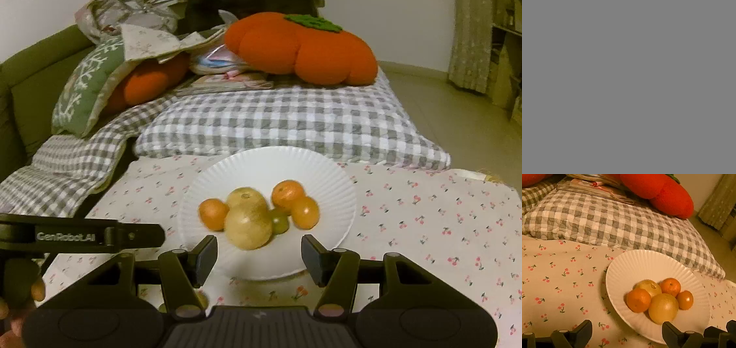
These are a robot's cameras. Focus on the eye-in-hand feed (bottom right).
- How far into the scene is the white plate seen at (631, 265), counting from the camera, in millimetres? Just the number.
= 315
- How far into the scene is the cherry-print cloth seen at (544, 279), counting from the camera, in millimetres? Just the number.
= 262
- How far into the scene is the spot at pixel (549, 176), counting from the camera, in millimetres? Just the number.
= 498
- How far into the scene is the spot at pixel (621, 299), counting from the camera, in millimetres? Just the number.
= 243
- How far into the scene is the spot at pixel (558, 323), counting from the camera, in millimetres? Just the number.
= 212
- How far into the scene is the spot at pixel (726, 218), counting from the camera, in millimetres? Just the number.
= 1956
